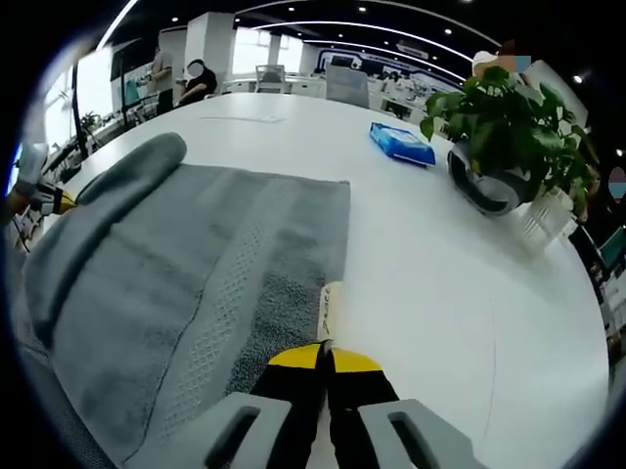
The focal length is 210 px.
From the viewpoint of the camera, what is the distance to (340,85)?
48.12 inches

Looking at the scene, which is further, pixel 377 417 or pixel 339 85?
pixel 339 85

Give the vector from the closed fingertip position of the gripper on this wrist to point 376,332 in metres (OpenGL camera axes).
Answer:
(0.026, -0.001, -0.002)

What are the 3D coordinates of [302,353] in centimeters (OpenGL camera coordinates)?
(-0.9, -5.0, -9.1)

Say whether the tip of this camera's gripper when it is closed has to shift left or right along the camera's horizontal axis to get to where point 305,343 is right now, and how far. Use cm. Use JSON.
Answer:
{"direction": "left", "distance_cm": 2.0}

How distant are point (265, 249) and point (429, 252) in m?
0.158

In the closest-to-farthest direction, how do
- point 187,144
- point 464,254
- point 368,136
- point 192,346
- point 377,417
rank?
point 377,417
point 192,346
point 464,254
point 187,144
point 368,136

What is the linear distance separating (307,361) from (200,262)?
0.351 feet

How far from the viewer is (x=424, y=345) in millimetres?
125

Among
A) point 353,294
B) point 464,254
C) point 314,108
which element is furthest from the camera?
point 314,108

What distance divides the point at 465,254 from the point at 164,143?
16.84 inches

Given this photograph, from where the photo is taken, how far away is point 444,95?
0.291 m

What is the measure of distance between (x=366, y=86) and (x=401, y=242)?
5.973 ft

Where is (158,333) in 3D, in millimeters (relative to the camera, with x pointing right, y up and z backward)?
(-104, -54, -95)

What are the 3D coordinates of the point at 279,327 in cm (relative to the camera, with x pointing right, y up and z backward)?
(-2.5, -4.6, -11.6)

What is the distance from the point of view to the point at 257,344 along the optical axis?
0.107 m

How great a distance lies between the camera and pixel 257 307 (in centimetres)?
12.2

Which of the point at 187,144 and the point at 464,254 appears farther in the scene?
the point at 187,144

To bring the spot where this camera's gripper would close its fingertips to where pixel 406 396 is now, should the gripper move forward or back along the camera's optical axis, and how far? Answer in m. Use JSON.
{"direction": "back", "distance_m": 0.028}

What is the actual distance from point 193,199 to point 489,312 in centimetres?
32.5

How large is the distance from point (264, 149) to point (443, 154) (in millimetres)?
518

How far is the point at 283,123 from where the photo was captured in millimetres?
423

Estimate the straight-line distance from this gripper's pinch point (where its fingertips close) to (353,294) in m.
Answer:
0.033

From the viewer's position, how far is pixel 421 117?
1855mm

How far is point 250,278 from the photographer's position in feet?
0.438

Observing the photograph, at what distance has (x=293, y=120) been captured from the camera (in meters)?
0.453

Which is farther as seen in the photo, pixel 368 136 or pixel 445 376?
pixel 368 136
